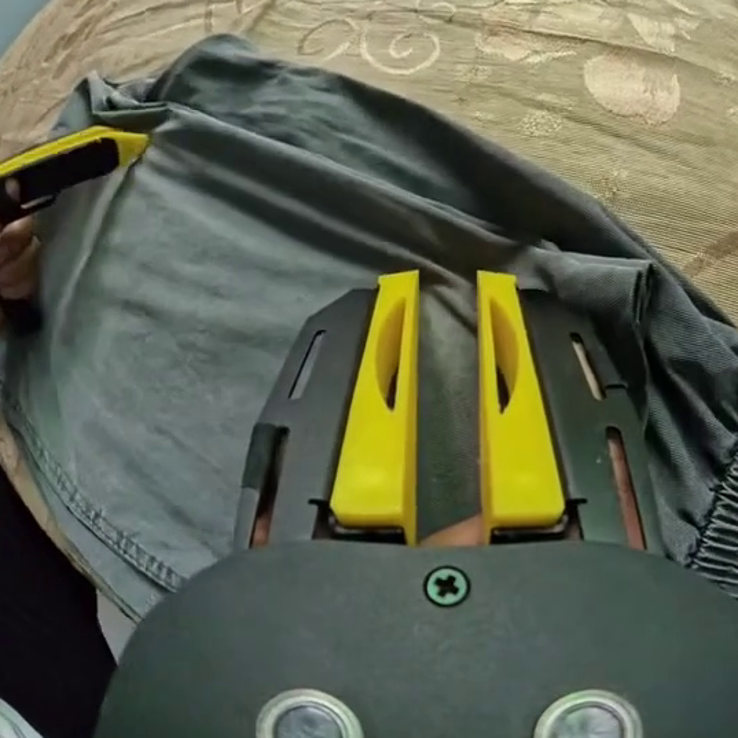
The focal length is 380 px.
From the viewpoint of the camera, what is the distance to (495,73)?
0.19 meters

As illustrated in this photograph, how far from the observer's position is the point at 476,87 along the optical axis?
19.2 centimetres

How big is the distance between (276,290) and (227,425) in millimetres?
72

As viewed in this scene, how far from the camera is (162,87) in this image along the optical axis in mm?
223

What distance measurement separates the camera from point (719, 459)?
0.329ft

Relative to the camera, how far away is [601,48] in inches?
6.48

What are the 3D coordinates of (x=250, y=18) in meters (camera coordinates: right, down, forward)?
(-0.133, -0.310, 0.257)

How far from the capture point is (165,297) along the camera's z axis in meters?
0.21

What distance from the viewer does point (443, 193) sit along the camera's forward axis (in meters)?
0.17

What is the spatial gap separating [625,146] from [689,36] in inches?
5.64

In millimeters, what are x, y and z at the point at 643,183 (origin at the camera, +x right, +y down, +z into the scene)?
(149, -99, 156)

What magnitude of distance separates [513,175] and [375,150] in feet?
0.25

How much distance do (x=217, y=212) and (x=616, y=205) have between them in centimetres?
22.6

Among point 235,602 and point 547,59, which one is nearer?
point 235,602

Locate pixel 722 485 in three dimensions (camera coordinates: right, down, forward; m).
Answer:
(0.123, 0.050, 0.098)

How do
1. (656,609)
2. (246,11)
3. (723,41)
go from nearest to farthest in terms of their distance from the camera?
(656,609) < (723,41) < (246,11)

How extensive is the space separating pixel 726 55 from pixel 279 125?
331mm

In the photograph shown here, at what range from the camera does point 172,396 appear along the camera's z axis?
205 millimetres

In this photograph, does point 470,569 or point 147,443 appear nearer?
point 470,569

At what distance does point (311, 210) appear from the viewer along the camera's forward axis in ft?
0.62

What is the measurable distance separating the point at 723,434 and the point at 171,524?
0.26 metres

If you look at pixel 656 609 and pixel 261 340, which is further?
pixel 261 340

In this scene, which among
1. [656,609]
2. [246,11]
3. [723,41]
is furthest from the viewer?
[246,11]
